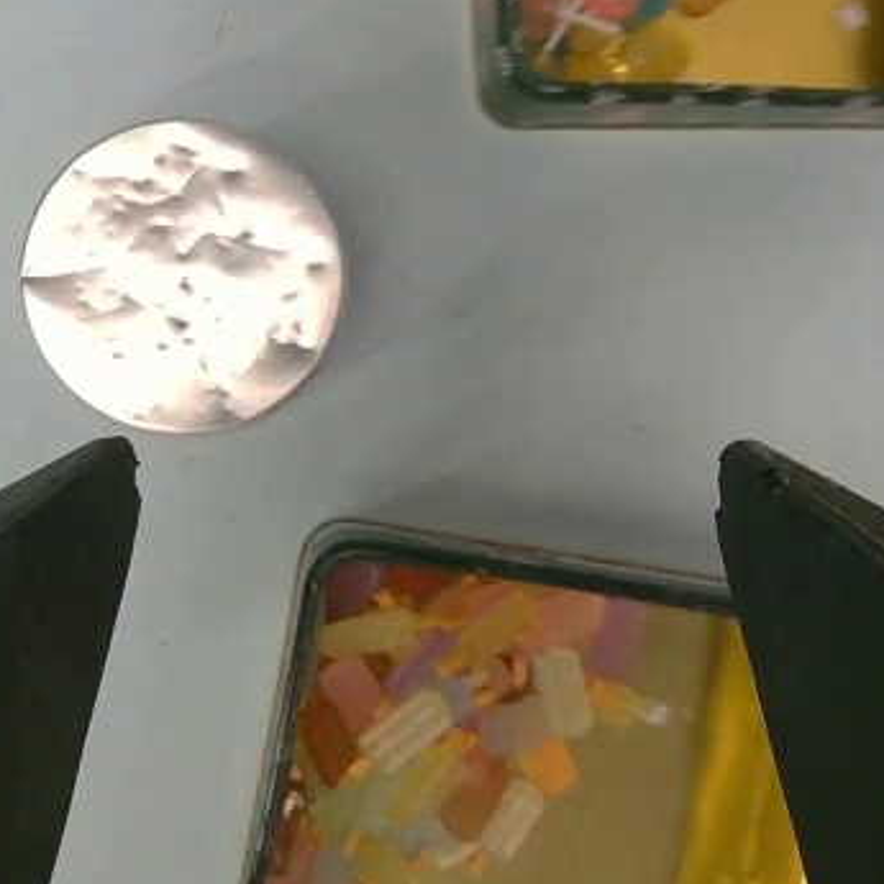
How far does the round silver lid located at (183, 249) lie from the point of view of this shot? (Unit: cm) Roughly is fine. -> 26 centimetres from the camera.
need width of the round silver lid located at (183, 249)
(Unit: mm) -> Probably around 80 millimetres.
